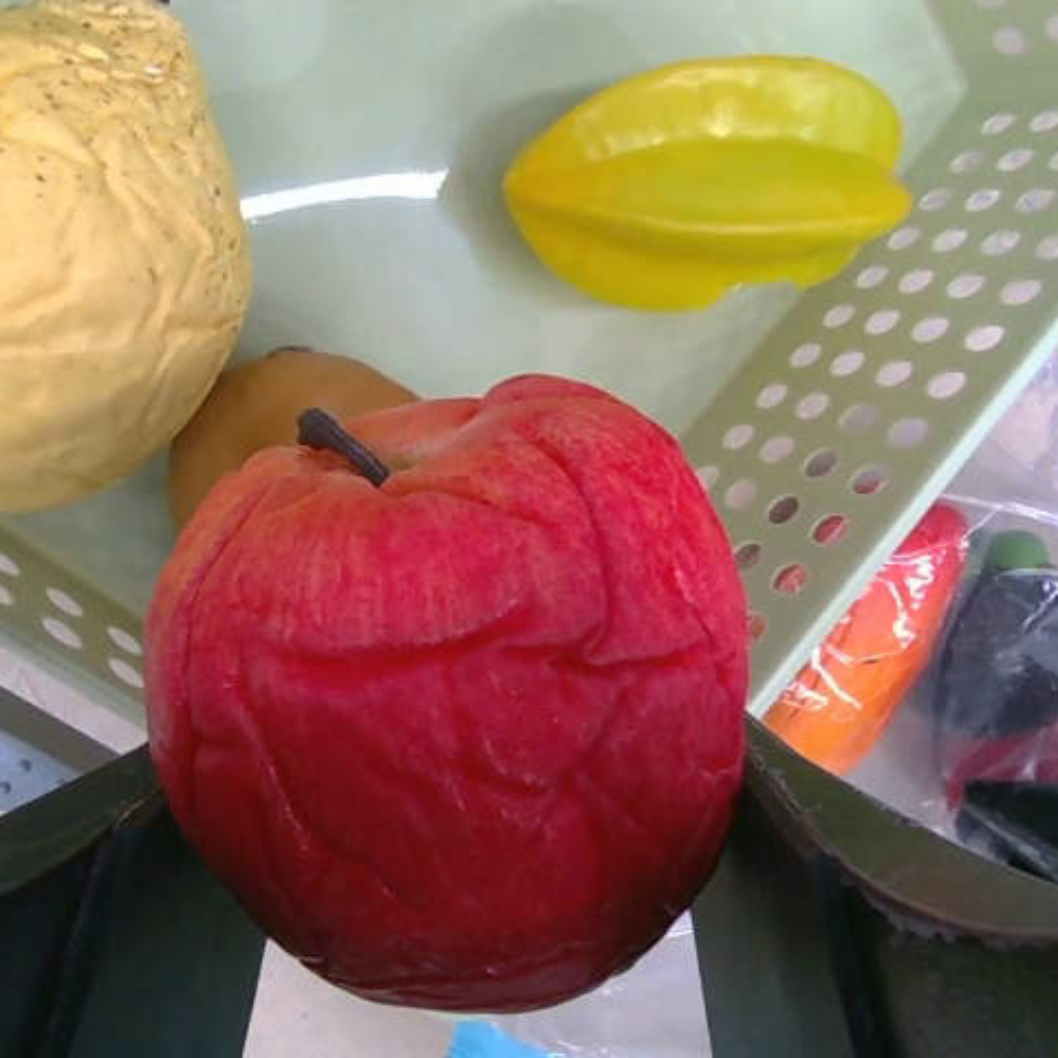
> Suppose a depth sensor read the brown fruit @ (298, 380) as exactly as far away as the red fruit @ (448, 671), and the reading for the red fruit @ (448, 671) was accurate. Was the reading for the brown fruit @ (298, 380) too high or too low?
Too low.
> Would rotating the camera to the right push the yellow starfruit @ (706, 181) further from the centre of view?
No.
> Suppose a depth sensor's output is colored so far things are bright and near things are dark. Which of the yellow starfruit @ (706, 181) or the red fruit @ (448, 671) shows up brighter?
The yellow starfruit.
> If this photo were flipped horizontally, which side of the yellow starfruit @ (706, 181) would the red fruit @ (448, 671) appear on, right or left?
Right.
